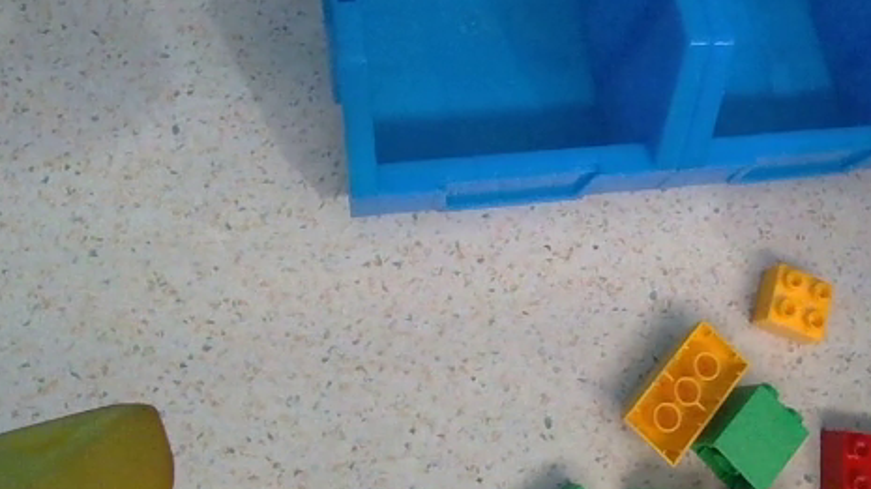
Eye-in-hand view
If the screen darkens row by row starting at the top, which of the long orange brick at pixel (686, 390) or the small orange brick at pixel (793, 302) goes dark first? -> the small orange brick
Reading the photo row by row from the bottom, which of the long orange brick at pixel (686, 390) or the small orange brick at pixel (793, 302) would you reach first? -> the long orange brick
